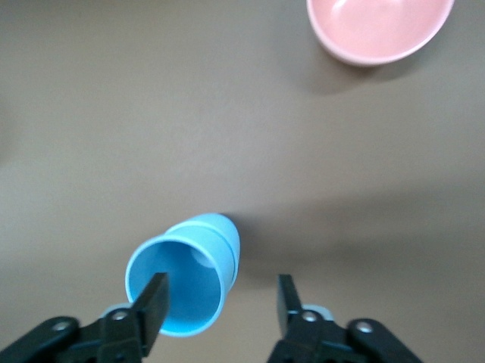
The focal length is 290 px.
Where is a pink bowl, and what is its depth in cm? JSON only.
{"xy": [362, 32], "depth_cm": 32.3}
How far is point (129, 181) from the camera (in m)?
0.378
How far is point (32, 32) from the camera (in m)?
0.381
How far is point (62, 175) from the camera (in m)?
0.389
